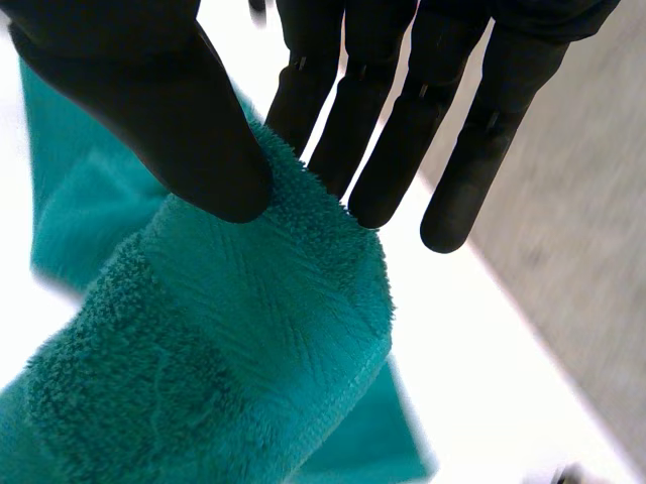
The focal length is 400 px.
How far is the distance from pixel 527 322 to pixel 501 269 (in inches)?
3.67

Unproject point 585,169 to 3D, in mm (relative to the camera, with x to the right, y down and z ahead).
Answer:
(390, -101, 577)

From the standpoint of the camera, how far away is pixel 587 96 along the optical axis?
566 mm

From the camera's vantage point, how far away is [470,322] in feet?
1.71

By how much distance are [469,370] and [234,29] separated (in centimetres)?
61.7

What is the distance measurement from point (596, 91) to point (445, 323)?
40.2 cm

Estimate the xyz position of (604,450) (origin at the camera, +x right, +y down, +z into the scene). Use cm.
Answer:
(38.9, 28.9, 53.8)

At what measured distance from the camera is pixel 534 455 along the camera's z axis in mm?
422

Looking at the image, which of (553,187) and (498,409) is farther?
(553,187)

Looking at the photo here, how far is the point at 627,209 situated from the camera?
546 millimetres

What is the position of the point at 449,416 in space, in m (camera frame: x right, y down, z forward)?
(0.124, 0.170, 0.377)

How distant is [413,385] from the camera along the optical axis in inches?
14.81

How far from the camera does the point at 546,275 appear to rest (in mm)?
624

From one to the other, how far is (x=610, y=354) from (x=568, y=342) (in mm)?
53

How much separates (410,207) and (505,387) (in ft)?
0.95

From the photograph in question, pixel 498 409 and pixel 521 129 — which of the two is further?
pixel 521 129

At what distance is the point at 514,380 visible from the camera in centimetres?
49.8

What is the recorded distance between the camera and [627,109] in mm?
537

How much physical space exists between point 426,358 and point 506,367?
163mm

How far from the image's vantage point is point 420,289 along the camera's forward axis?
0.49 m

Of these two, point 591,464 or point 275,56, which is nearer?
point 591,464
